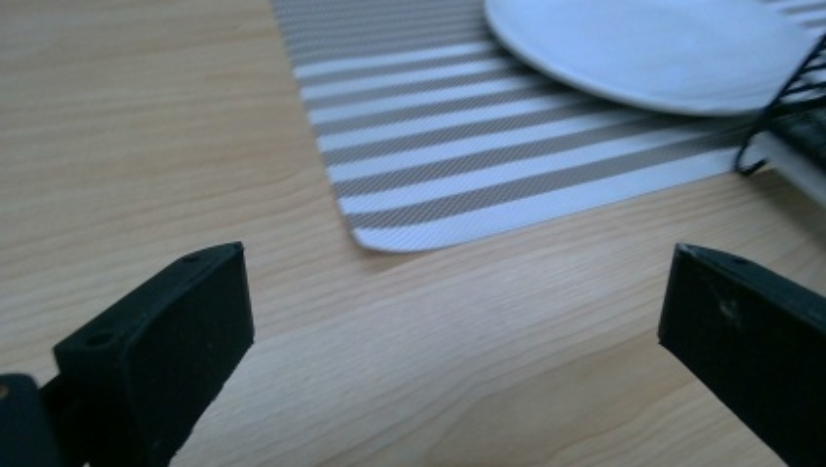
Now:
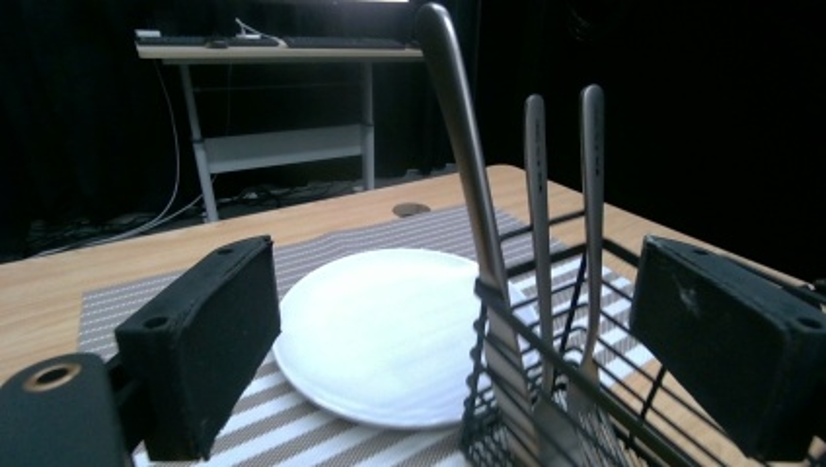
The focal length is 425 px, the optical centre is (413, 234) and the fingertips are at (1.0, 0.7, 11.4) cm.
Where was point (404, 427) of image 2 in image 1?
[690, 113]
